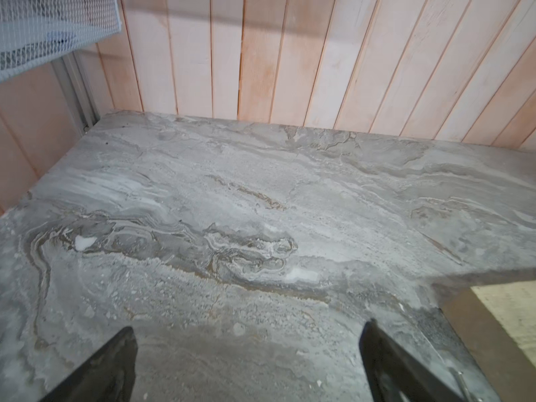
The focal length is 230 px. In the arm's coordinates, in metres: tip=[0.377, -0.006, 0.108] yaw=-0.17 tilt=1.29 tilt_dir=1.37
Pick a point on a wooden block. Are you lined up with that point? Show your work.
Wooden block: at (512, 321)
Where the gripper would land if lowered straight down: (237, 387)
Error right in the image ≈ 0.213 m
Error up in the image ≈ 0.036 m
Image right, in the arm's axes = (cos(yaw), sin(yaw)) = (cos(-0.17), sin(-0.17)) = (0.986, -0.169)
Image up, in the arm's axes = (-sin(yaw), cos(yaw)) = (0.169, 0.986)
Move = error right · image right + error up · image up = 0.213 · (0.986, -0.169) + 0.036 · (0.169, 0.986) = (0.216, -0.001) m
Goal = tip + move = (0.377, -0.006) + (0.216, -0.001) = (0.593, -0.007) m
Distance to move = √(0.216² + (-0.001)²) = 0.216 m
Lined up (within 0.02 m)? 0.216 ≥ 0.02, so no
